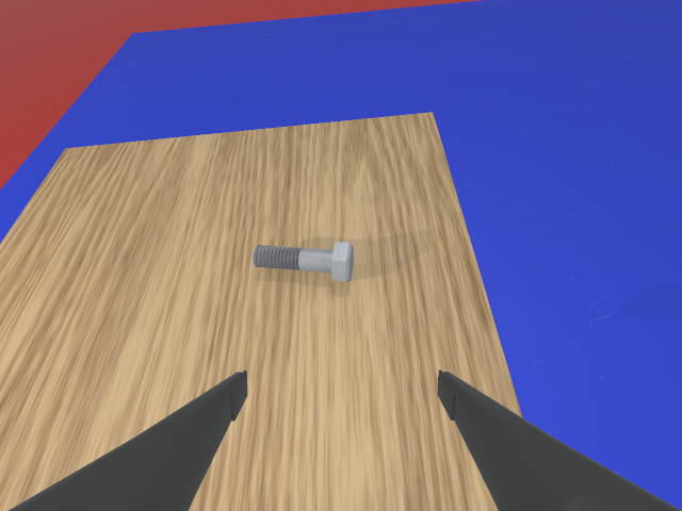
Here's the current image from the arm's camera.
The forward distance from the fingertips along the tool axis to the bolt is 10.2cm.
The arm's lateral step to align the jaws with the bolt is 2.2cm to the left.
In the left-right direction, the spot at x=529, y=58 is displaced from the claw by 20.1cm to the right.
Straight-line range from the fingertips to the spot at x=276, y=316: 10.6cm.
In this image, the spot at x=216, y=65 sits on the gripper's left.
